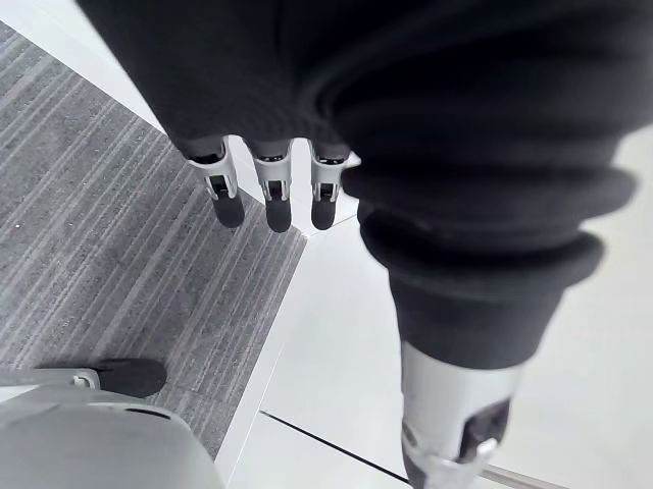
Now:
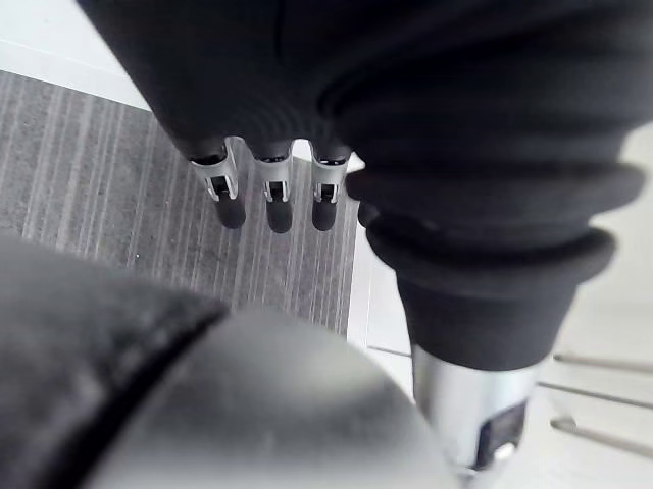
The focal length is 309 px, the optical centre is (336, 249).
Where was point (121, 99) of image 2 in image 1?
[82, 72]
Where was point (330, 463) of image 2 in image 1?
out of view
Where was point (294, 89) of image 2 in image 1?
on the gripper
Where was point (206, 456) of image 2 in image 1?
out of view
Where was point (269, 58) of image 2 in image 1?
on the gripper
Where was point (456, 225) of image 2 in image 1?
on the gripper
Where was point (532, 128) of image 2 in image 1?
on the gripper
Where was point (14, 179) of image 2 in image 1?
out of view
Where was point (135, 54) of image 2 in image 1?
on the gripper
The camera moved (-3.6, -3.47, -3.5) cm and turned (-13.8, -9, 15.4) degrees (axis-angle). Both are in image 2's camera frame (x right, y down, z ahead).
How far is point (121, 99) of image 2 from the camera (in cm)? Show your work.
In image 1: (82, 72)
Lens distortion: small
With the camera's turn undone = (82, 72) rotated by (13.8, 9, -15.4) degrees = (79, 64)
Parallax in x = 79 - 121 = -42 px
Pixels from centre = 79 - 336 = -257 px
Depth = (focal length × move right - pixels from centre × move ahead) / parallax = (309 × (-3.6) - (-257) × (-3.5)) / (-42) = (-1112.4 - 899.5) / (-42) = -2011.9 / (-42) = 47.9 cm
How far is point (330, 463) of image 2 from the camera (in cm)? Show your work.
In image 1: out of view, so can't triangulate
Estimated depth ≈ 5.9 cm
